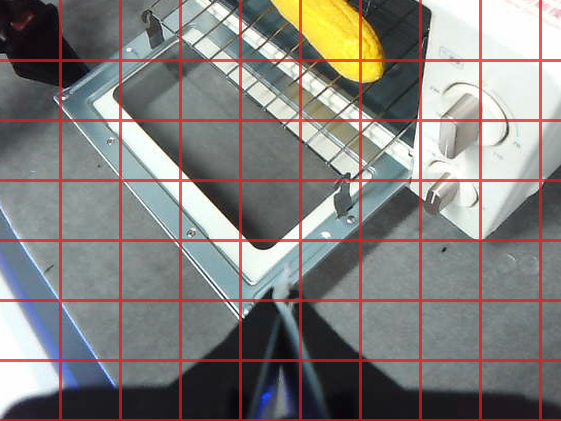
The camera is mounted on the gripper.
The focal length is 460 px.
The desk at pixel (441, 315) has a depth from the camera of 33.9 centimeters.
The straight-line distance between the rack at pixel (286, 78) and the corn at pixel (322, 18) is 8.5 centimeters.
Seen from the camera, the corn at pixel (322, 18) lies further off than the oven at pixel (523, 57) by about 14.6 centimeters.
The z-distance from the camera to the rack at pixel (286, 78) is 40.5 centimeters.
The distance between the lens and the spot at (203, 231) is 35.8 centimeters.
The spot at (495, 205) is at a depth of 27.3 centimeters.
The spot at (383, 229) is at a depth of 37.6 centimeters.
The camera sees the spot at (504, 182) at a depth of 24.9 centimeters.
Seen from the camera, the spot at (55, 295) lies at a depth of 40.4 centimeters.
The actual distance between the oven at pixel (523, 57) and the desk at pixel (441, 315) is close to 21.1 centimeters.
